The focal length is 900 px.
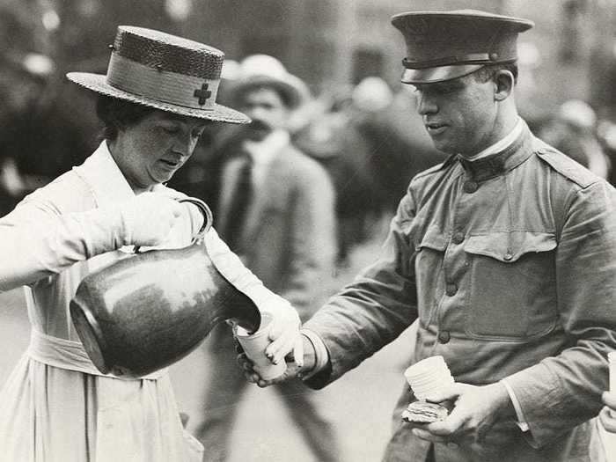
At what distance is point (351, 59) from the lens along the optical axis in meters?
2.87

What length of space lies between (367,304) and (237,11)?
1.13m

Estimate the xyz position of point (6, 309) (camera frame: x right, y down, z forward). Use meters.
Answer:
(-0.82, 0.21, 2.46)

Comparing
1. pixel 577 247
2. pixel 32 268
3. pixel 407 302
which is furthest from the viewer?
pixel 407 302

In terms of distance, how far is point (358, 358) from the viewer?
2016 millimetres

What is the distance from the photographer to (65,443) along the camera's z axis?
160 cm

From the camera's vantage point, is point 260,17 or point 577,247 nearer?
point 577,247

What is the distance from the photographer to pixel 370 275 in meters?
2.05

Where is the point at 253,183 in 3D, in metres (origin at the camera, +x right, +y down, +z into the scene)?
(-0.18, -0.15, 2.92)

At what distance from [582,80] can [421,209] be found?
1.12 metres

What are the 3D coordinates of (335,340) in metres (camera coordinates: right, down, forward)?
(0.06, 0.24, 1.98)

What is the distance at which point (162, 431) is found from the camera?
5.48 ft

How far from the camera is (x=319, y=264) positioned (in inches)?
117

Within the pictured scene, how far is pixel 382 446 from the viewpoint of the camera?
2848 mm

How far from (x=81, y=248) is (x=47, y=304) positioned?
197 millimetres

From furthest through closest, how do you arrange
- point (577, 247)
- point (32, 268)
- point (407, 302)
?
point (407, 302)
point (577, 247)
point (32, 268)

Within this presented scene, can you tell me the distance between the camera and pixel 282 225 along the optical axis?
2.95m

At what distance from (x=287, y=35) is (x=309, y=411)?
1.19 m

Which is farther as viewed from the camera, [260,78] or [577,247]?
[260,78]

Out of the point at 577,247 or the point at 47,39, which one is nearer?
the point at 577,247

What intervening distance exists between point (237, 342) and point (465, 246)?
511 millimetres

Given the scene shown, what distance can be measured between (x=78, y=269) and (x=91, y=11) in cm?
120

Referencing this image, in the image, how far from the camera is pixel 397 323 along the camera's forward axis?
2.06 m
